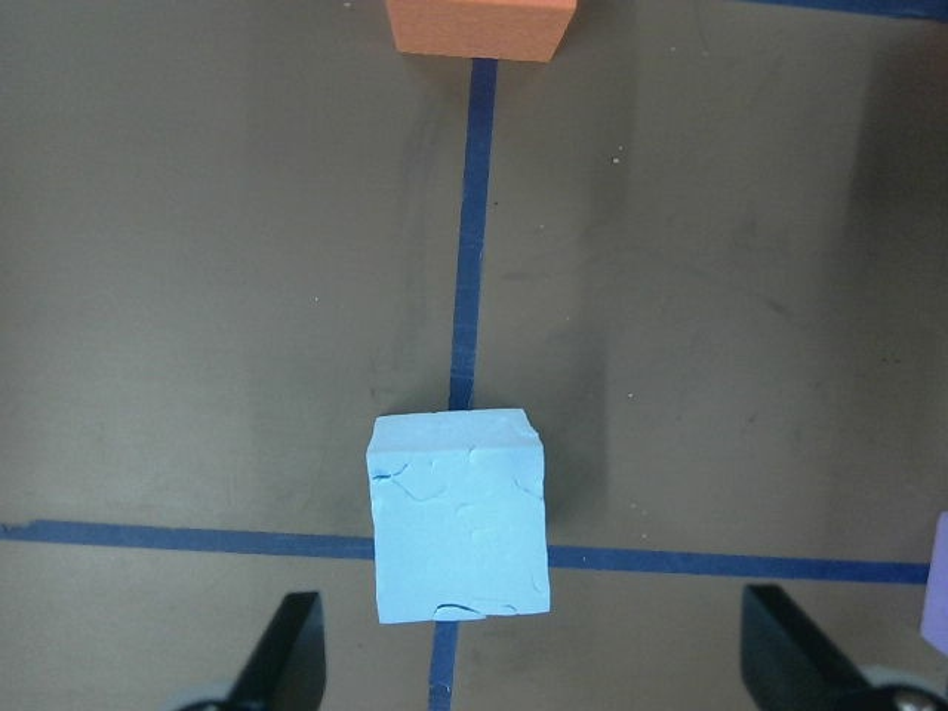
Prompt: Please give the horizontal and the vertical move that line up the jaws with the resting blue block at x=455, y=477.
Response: 2.0 cm to the left and 1.1 cm up, then it's aligned.

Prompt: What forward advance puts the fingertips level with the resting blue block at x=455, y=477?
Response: The resting blue block at x=455, y=477: 7.3 cm.

